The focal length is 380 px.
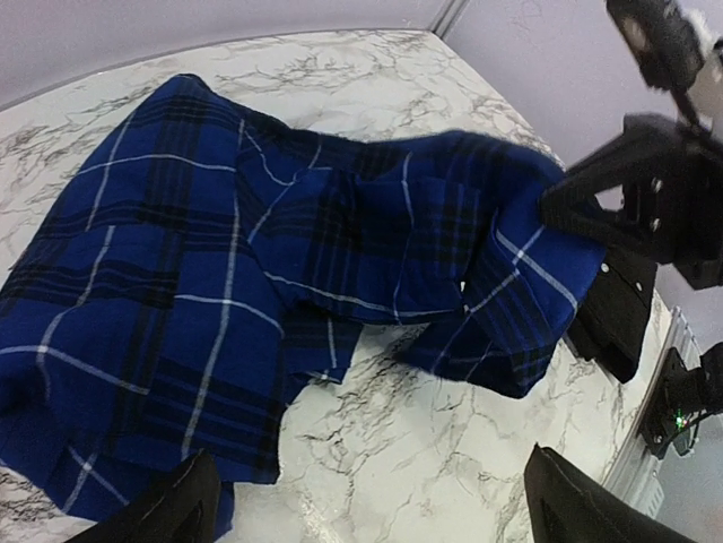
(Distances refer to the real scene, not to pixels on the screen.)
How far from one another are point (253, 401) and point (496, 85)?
723mm

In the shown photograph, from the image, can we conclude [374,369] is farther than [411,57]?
No

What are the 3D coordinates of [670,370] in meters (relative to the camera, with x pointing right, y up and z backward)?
(0.461, -0.139, -0.445)

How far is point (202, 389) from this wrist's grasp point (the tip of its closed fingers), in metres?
0.109

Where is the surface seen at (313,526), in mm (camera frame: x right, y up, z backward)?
(-38, -172, -225)

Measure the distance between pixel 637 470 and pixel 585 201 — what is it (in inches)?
15.60

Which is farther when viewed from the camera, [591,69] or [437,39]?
[437,39]

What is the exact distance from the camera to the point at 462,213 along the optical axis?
0.211 meters

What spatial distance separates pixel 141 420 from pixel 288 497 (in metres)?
0.132

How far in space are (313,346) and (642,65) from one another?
0.252 m

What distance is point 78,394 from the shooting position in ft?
0.388

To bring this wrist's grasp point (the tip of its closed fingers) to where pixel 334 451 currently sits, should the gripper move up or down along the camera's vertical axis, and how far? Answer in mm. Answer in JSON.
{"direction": "down", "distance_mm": 72}

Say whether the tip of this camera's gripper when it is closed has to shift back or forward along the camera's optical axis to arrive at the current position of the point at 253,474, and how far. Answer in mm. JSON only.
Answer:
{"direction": "forward", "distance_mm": 80}

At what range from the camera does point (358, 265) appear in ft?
0.919

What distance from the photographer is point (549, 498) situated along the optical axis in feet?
0.254

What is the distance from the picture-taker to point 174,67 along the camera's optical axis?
0.367 m

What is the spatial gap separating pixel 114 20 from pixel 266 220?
34.0 centimetres

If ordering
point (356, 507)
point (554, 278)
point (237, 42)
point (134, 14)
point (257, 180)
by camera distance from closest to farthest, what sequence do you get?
point (554, 278) → point (356, 507) → point (257, 180) → point (134, 14) → point (237, 42)

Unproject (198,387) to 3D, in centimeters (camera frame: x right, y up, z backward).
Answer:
(-8.1, -5.2, -16.5)

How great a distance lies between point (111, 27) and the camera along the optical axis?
308mm

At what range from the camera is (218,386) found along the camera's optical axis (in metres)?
0.172

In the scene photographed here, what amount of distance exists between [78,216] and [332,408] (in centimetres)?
23.0

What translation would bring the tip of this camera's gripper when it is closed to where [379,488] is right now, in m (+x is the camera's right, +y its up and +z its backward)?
(0.007, -0.101, -0.160)

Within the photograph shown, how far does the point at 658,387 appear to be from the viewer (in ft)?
1.380

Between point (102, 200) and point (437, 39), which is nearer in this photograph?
point (102, 200)

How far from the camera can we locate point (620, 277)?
429 millimetres

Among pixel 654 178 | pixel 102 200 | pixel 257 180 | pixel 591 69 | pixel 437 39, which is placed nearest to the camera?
pixel 654 178
